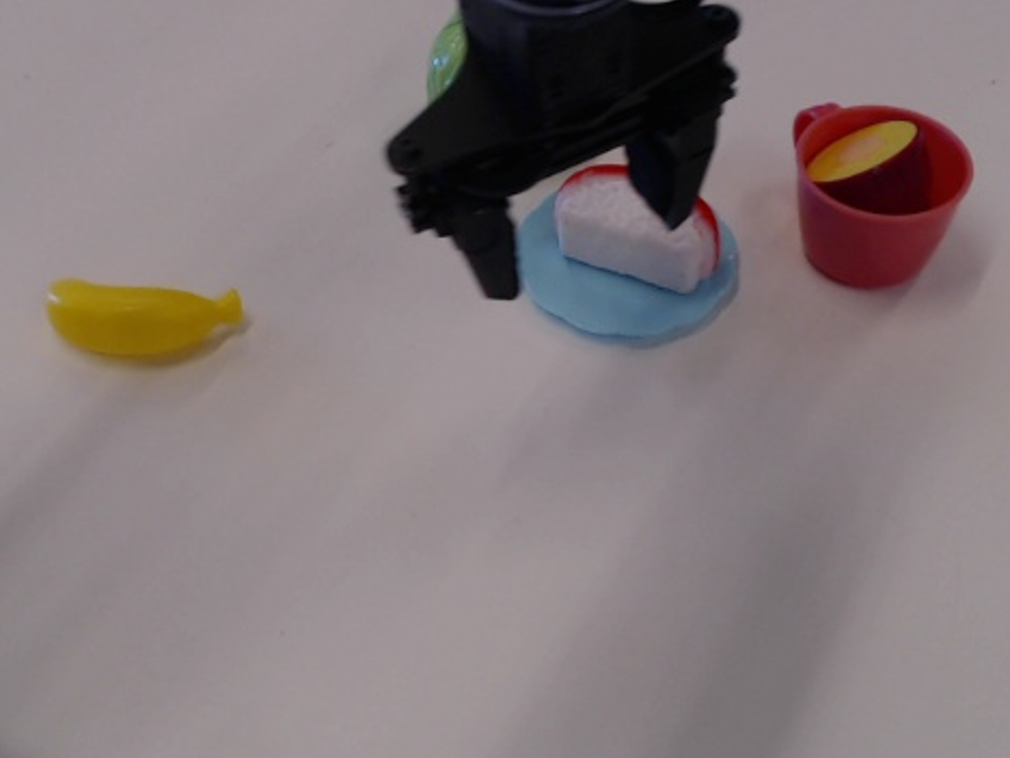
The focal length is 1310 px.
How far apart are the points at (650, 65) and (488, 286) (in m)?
0.078
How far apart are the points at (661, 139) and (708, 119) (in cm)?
1.7
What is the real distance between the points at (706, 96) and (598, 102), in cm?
3.6
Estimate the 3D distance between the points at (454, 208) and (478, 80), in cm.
3.4
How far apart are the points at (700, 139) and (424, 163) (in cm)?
8.1
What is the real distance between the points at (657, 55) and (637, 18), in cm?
1.4
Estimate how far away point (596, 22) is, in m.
0.310
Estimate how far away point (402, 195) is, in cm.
34.7
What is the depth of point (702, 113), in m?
0.352
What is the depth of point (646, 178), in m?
0.392
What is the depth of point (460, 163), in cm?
34.3
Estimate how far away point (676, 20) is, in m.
0.349
